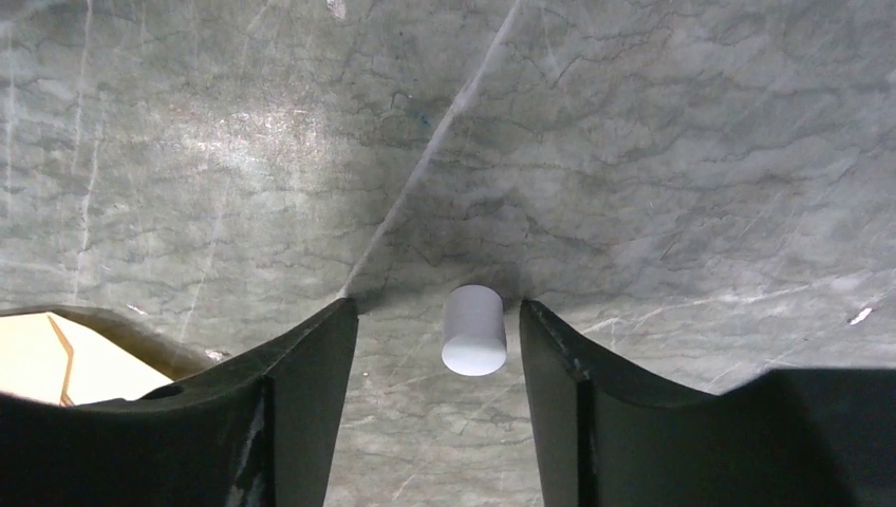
Query: You're trying to reach the white cap. Move left or right? Return JSON.
Result: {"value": "right"}
